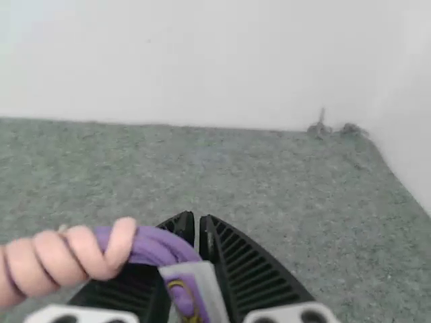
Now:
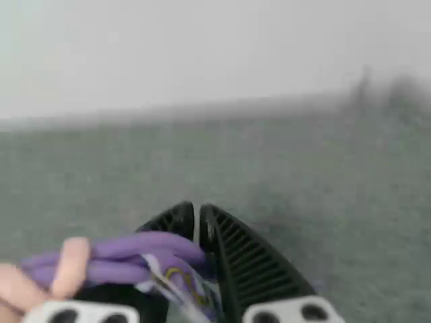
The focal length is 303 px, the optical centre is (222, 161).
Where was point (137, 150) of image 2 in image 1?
[119, 136]
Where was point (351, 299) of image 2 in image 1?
[297, 268]
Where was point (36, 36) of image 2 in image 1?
[40, 22]
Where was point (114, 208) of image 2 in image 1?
[96, 183]
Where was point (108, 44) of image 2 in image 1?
[104, 37]
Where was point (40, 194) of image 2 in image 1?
[27, 165]
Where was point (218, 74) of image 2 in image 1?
[199, 76]
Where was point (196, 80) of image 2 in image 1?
[179, 79]
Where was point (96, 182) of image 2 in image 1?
[80, 160]
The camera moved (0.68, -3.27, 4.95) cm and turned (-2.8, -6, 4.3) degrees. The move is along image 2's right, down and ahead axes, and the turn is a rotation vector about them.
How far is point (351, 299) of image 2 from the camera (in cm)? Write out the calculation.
Same point in image 1: (297, 268)
Lens distortion: small
Corrected for the turn = (297, 268) rotated by (2.8, 6, -4.3) degrees = (338, 248)
Parallax in y = 248 - 299 = -51 px
Pixels from centre = 248 - 161 = 87 px
Depth = (focal length * move down - pixels from centre * move ahead) / parallax = (303 * (-3.27) - 87 * 4.95) / (-51) = (-990.81 - 430.65) / (-51) = -1421.46 / (-51) = 27.9 cm
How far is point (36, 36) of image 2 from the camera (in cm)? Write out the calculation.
Same point in image 1: (40, 22)
Lens distortion: small
Corrected for the turn = (40, 22) rotated by (2.8, 6, -4.3) degrees = (67, 25)
Parallax in x = 67 - 36 = 31 px
Pixels from centre = 67 - 222 = -155 px
Depth = (focal length * move right - pixels from centre * move ahead) / parallax = (303 * 0.68 - (-155) * 4.95) / 31 = (206.04 - (-767.25)) / 31 = 973.29 / 31 = 31.4 cm
